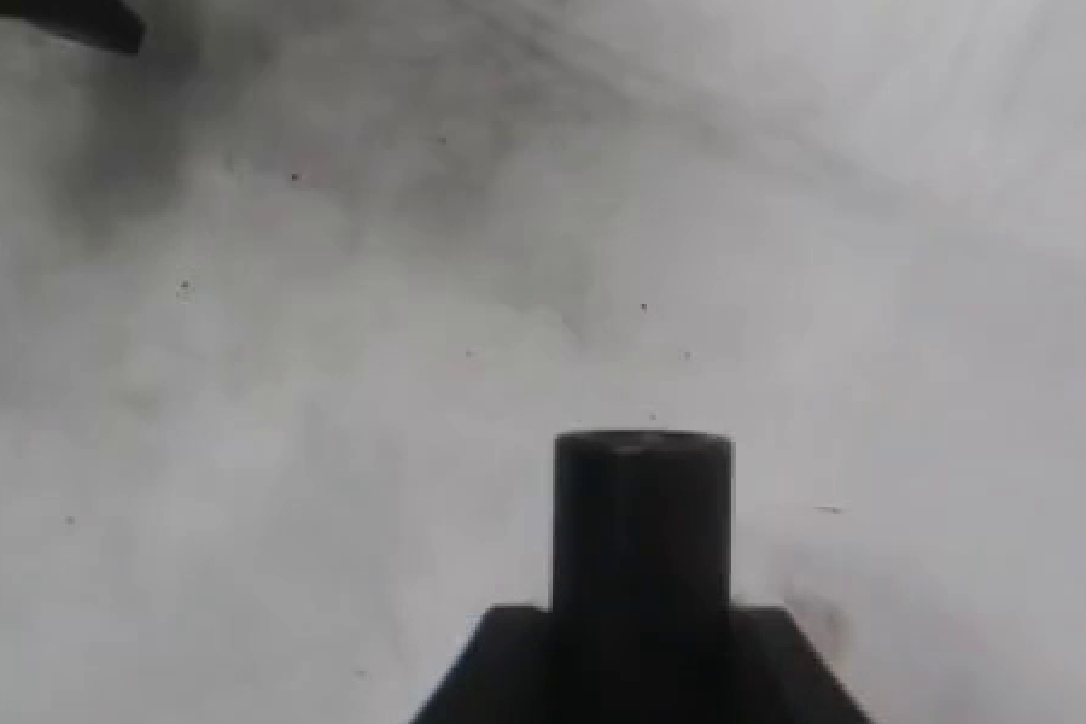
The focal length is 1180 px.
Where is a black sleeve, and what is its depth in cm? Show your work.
Pixel: (640, 565)
Endpoints: (551, 619), (730, 619)
Size in the image = 730 - 551 = 179 px
Actual size: about 1.7 cm
Depth = focal length * actual size / size in the image = 1180 * 1.7 / 179 = 11.2 cm
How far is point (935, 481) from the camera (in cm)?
25.9
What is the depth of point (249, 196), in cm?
25.3
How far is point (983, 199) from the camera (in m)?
0.274
